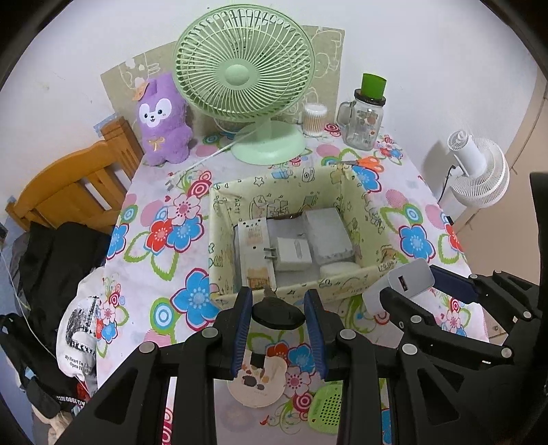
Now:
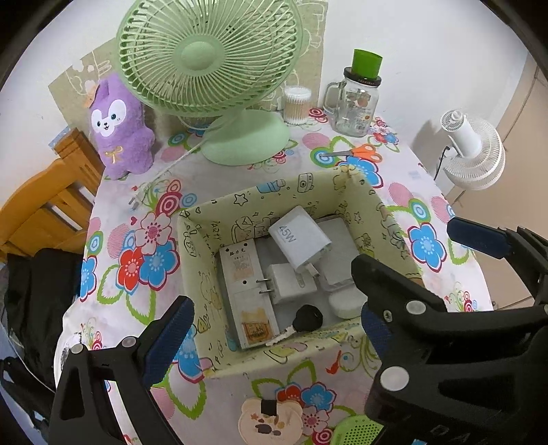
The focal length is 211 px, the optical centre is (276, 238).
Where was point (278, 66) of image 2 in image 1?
[297, 87]
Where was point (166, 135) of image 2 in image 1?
[202, 134]
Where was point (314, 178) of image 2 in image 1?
[315, 171]
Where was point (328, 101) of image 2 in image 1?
[341, 118]
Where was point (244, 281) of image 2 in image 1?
[254, 247]
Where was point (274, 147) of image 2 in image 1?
[292, 152]
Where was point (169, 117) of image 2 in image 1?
[205, 120]
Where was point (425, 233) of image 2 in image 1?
[415, 232]
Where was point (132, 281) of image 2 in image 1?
[159, 244]
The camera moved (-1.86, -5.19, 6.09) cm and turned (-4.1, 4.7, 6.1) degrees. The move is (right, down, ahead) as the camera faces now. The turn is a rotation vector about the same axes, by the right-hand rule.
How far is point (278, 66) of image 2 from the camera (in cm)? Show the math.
Same point in image 1: (297, 87)
Lens distortion: too large to triangulate
Depth ≈ 18.0 cm
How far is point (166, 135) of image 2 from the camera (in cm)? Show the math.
Same point in image 1: (202, 134)
Lens distortion: too large to triangulate
Depth ≈ 40.0 cm
